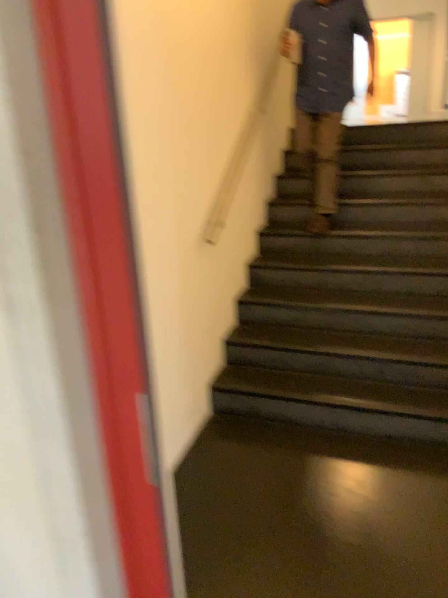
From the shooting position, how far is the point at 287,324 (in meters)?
3.08

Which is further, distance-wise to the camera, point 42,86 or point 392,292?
point 392,292

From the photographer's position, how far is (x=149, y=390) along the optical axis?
986 mm

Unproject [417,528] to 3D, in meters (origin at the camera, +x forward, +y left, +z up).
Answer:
(1.98, -0.78, -0.94)

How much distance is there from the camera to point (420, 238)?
3.28 m

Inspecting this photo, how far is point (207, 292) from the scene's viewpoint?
2.69 meters

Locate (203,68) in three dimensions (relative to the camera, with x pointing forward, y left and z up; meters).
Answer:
(2.41, 0.10, 1.09)

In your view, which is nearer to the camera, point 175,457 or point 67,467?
point 67,467

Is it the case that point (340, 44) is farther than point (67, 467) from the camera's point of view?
Yes

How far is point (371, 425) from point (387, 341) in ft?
1.75

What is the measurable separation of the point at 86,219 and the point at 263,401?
206 centimetres

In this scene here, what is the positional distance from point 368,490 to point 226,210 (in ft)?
5.37

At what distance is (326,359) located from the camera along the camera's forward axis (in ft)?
9.34

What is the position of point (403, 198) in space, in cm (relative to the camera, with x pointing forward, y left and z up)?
(351, -128, 67)

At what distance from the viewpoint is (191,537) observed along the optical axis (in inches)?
78.8

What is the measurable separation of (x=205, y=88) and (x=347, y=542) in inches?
84.0

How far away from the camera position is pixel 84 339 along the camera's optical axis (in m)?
0.86

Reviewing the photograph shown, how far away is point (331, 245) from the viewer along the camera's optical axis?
344 centimetres

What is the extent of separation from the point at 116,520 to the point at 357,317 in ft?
7.41

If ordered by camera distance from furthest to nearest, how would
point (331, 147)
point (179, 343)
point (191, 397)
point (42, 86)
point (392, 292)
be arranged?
point (331, 147), point (392, 292), point (191, 397), point (179, 343), point (42, 86)

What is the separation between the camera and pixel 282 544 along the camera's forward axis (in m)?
1.94

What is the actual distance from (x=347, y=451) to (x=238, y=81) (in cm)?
214

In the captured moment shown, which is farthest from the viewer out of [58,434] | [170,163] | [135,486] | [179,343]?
[179,343]
